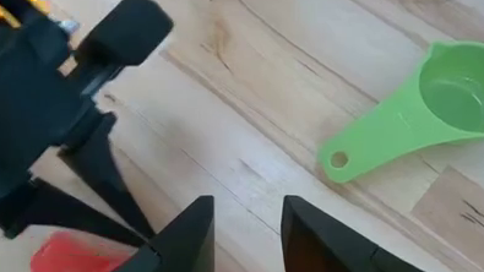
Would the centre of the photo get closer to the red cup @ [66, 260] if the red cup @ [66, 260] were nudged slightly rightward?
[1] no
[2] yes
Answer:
2
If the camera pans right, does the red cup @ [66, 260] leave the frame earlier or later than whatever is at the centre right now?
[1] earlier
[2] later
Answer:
1
